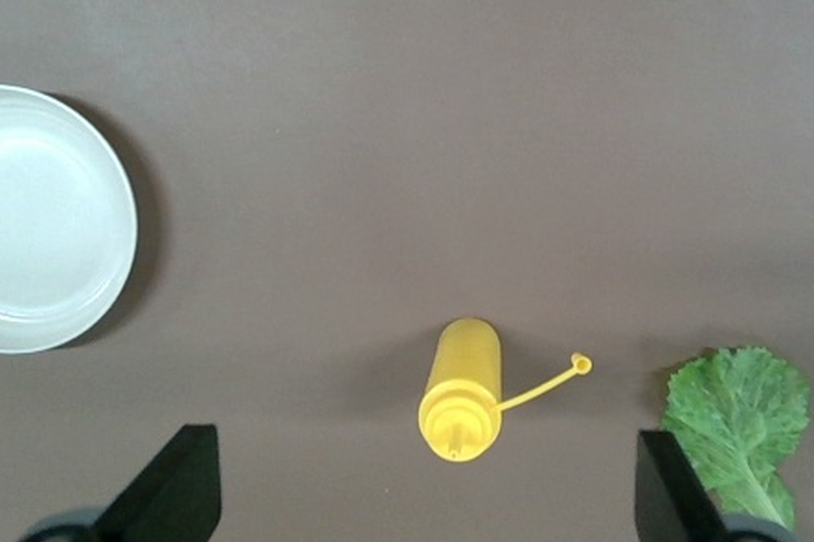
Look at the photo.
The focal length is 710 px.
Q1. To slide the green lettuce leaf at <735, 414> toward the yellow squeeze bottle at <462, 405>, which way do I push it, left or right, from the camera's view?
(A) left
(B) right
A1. A

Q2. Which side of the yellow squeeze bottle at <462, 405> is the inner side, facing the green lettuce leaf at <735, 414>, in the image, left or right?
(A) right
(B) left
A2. A

